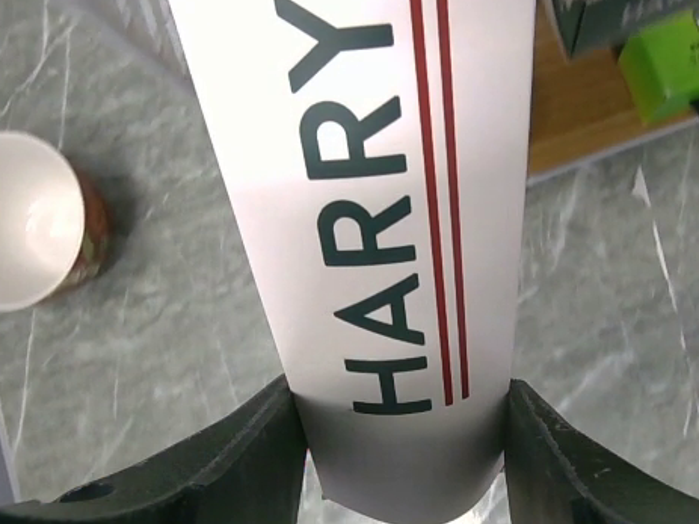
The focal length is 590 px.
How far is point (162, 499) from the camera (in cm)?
6.9
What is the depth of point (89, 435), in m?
0.444
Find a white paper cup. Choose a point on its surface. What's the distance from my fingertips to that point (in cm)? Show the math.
Where the fingertips would meet: pixel (410, 389), depth: about 14.9 cm
White paper cup: pixel (14, 218), depth: about 42.2 cm
Forward = object depth - fingertip depth = 42.2 - 14.9 = 27.3 cm
Right of the fingertips: about -29.7 cm
Down from the fingertips: about -9.1 cm
Distance = sqrt(forward^2 + right^2 + down^2) = sqrt(27.3^2 + (-29.7)^2 + (-9.1)^2) = 41.4 cm
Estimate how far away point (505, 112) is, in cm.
8.7
